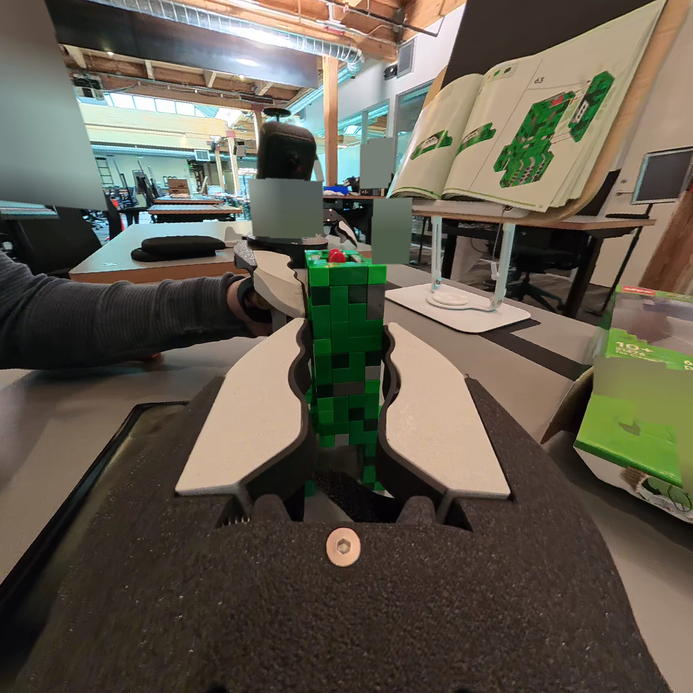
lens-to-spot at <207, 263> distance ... 67.1 cm.
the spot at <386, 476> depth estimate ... 7.4 cm.
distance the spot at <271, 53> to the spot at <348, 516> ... 607.8 cm.
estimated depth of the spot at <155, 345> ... 30.4 cm.
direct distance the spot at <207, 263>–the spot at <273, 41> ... 499.7 cm.
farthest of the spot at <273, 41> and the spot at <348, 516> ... The spot at <273, 41>.
